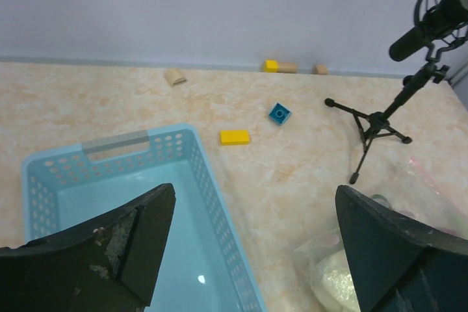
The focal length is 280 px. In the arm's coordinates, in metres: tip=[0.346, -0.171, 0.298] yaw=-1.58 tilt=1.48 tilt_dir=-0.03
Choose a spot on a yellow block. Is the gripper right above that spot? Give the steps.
Yellow block: at (231, 136)
Going straight down, the gripper lands at: (207, 286)
Offset right in the image ≈ 0.018 m
Offset up in the image ≈ 0.241 m
Image right, in the arm's axes = (cos(yaw), sin(yaw)) = (cos(-1.58), sin(-1.58)) = (-0.009, -1.000)
Image up, in the arm's axes = (-sin(yaw), cos(yaw)) = (1.000, -0.009)
Move = offset right × image right + offset up × image up = 0.018 × (-0.009, -1.000) + 0.241 × (1.000, -0.009) = (0.241, -0.020) m
Goal = tip + move = (0.346, -0.171) + (0.241, -0.020) = (0.587, -0.191) m
Distance to move = √(0.241² + (-0.020)²) = 0.242 m
Lined up (within 0.02 m)? 0.242 ≥ 0.02, so no
